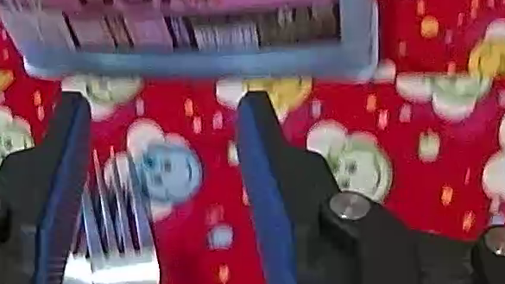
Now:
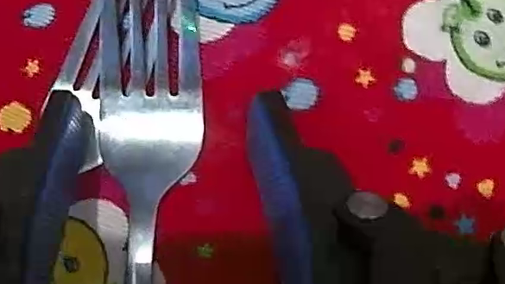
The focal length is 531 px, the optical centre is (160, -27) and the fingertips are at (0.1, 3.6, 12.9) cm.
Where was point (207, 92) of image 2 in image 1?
[160, 250]
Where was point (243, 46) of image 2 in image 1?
[181, 217]
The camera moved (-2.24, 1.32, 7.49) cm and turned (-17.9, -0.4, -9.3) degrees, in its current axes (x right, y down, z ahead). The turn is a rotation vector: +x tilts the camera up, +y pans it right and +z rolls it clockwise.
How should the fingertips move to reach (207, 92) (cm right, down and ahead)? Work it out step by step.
In image 1: (160, 250)
Lens distortion: too large to triangulate
Depth by eye ≈ 12.7 cm
Right of the camera = (x - centre x) * depth / focal length = (207 - 160) * 12.7 / 531 = 1.1 cm
Down from the camera = (y - centre y) * depth / focal length = (92 - (-27)) * 12.7 / 531 = 2.8 cm
From the fingertips = (right, down, depth) - fingertips = (1.1, 2.8, 12.7) - (0.1, 3.6, 12.9) = (1.0, -0.8, -0.2) cm
Between the fingers? yes
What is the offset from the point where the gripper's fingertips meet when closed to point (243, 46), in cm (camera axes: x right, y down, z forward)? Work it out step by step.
In image 1: (181, 217)
Lens distortion: large, but it mostly cancels out here
Corrected for the turn = (181, 217) rotated by (17.9, 0.4, 9.3) degrees = (159, 37)
Shift in x = 159 - 243 = -84 px
Pixels from centre = 159 - 160 = -1 px
Depth = (focal length * move right - pixels from centre * move ahead) / shift = (531 * (-2.24) - (-1) * 7.49) / (-84) = (-1189.44 - (-7.49)) / (-84) = -1181.95 / (-84) = 14.1 cm
Right of the camera = (x - centre x) * depth / focal length = (243 - 160) * 14.1 / 531 = 2.2 cm
Down from the camera = (y - centre y) * depth / focal length = (46 - (-27)) * 14.1 / 531 = 1.9 cm
From the fingertips = (right, down, depth) - fingertips = (2.2, 1.9, 14.1) - (0.1, 3.6, 12.9) = (2.1, -1.7, 1.2) cm
Between the fingers? maybe
